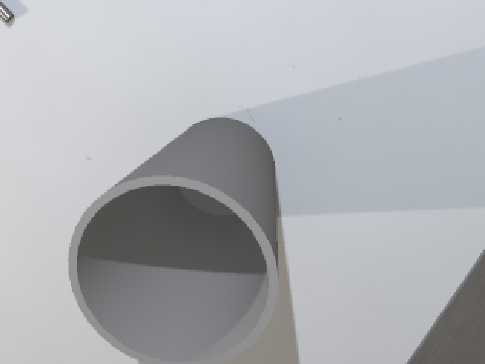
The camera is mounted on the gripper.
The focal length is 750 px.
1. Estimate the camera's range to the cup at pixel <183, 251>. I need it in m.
around 0.313 m
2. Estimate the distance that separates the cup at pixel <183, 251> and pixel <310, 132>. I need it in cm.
around 7.6 cm
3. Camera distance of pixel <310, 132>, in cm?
around 33.4 cm
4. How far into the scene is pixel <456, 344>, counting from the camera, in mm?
around 1097 mm
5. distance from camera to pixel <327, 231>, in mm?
around 348 mm
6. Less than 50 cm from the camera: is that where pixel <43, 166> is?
yes
